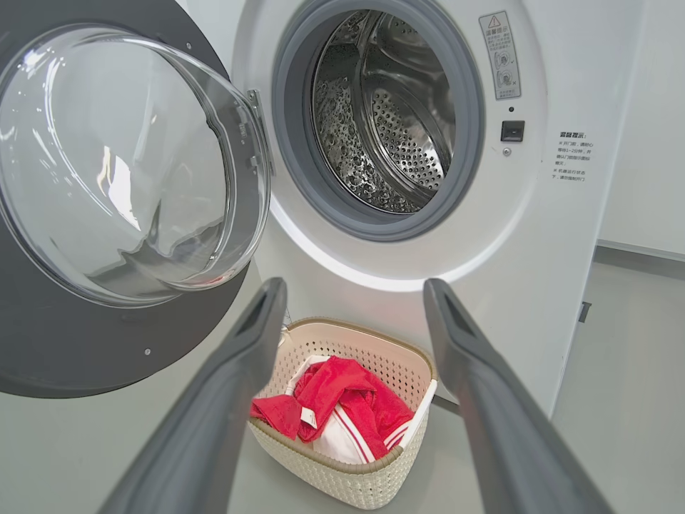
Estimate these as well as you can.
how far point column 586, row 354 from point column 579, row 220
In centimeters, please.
43.5 centimeters
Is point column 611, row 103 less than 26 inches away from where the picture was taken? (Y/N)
Y
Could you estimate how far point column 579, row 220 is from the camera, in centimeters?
34.6 centimeters
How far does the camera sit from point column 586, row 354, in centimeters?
64.2 centimeters
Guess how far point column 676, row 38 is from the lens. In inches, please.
26.8 inches
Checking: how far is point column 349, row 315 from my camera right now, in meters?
0.610 meters
